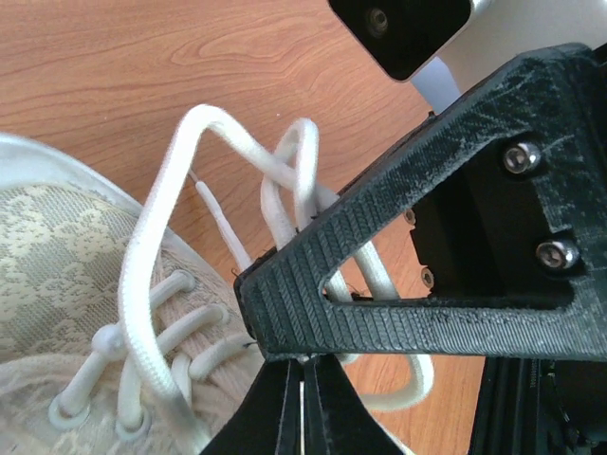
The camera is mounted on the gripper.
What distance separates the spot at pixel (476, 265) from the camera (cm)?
10.1 centimeters

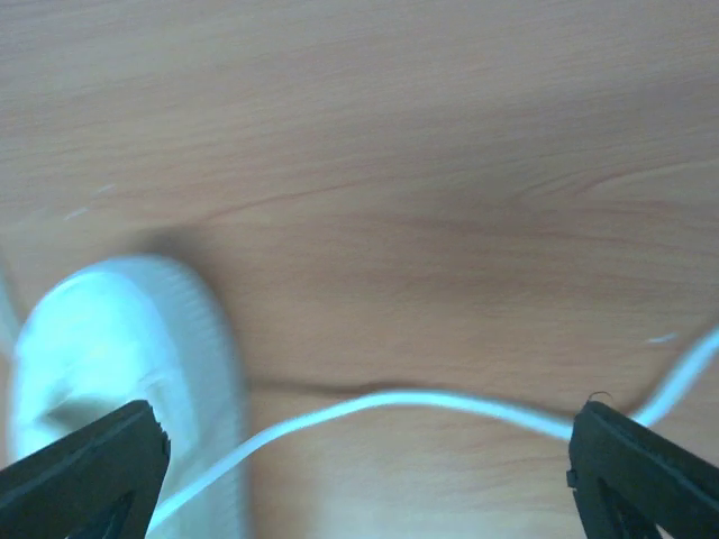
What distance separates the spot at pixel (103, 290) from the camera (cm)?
19.1 centimeters

